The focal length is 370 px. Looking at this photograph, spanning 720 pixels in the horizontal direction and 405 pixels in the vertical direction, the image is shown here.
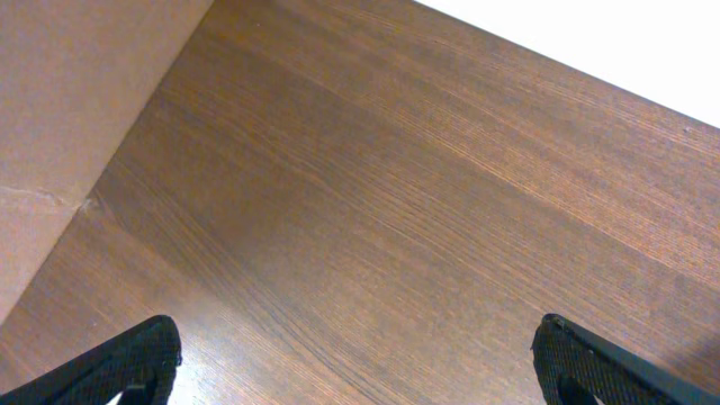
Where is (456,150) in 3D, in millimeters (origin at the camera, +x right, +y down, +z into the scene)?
(105, -60, 407)

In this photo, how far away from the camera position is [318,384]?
386 millimetres

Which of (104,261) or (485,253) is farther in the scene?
(104,261)

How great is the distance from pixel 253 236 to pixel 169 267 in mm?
114

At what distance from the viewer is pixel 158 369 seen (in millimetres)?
86

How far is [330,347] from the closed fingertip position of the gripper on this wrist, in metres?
0.321

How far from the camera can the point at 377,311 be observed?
0.390m

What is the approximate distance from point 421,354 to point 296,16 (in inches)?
17.18

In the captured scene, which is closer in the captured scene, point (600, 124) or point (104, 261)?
point (600, 124)

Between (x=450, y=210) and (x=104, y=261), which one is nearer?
(x=450, y=210)

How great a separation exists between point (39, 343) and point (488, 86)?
0.628 m

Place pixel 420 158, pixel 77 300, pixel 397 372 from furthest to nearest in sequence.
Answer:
pixel 77 300 > pixel 420 158 > pixel 397 372

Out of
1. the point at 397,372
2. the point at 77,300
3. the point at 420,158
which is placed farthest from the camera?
the point at 77,300

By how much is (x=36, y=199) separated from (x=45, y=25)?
0.654 ft

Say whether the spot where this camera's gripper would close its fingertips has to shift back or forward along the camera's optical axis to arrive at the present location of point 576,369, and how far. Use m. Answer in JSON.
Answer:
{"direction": "back", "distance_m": 0.017}

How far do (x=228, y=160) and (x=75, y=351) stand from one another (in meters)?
0.299

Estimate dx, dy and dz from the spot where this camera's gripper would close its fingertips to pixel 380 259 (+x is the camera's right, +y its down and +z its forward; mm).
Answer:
(22, 27, 304)

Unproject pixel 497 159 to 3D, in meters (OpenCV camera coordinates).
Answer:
(0.148, -0.048, 0.397)

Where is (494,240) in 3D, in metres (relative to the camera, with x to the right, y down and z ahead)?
(0.139, 0.038, 0.382)

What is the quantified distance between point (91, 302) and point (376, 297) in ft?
1.170

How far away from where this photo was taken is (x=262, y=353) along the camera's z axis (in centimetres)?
40.3

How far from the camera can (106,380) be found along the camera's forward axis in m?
0.069

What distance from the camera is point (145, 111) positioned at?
485 millimetres

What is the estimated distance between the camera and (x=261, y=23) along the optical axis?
18.89 inches

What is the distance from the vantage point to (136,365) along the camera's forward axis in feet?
0.254

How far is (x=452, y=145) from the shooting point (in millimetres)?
408

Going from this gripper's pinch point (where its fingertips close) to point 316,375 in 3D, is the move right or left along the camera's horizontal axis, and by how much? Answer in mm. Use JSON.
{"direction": "left", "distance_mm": 47}
